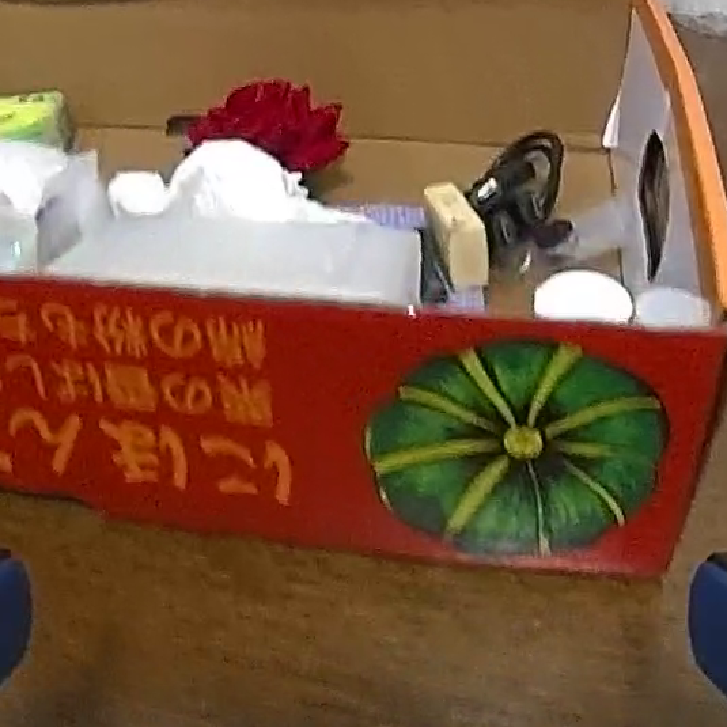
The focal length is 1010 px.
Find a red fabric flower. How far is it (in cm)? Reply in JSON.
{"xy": [279, 117], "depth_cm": 34.9}
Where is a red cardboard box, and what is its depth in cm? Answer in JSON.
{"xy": [438, 435], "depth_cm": 19.7}
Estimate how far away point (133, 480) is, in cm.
22.0
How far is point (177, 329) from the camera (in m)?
0.19
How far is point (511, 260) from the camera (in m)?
0.32
